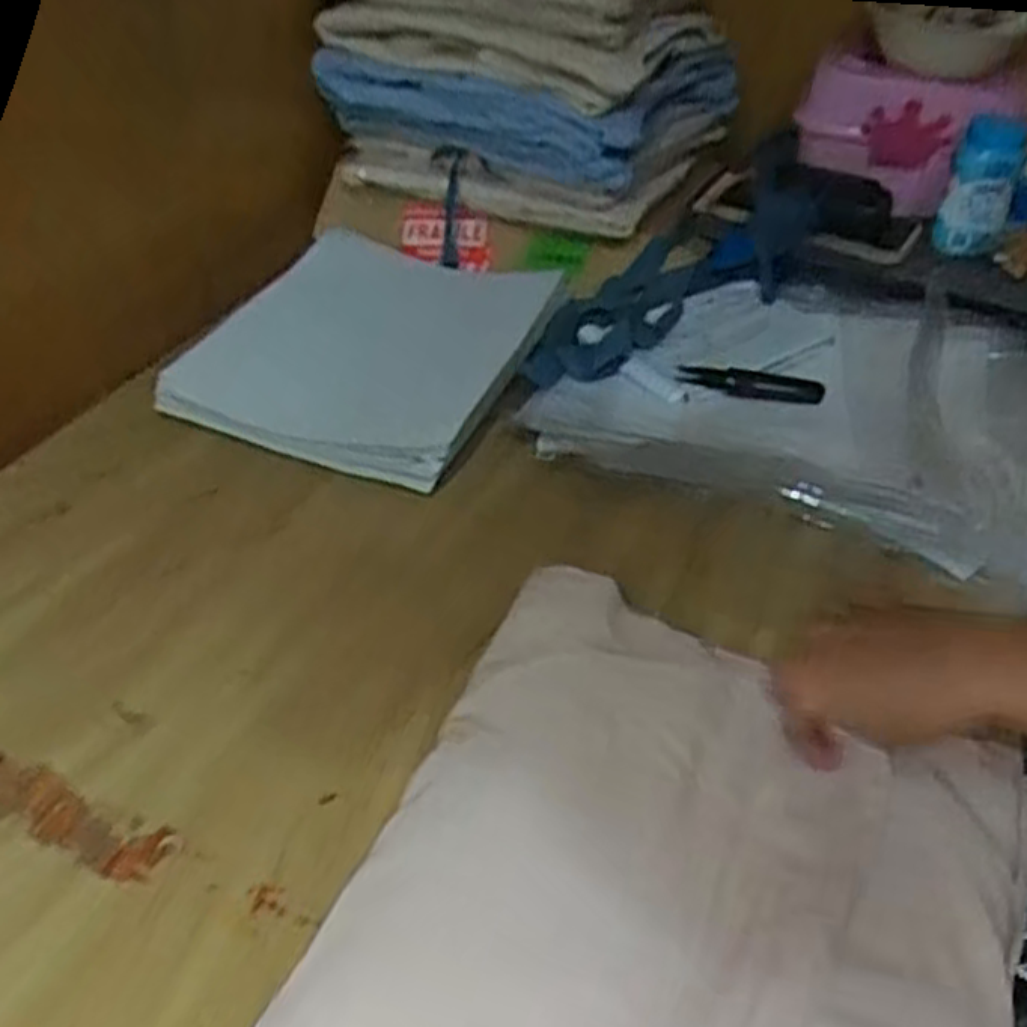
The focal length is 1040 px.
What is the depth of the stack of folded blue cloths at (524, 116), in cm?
86.4
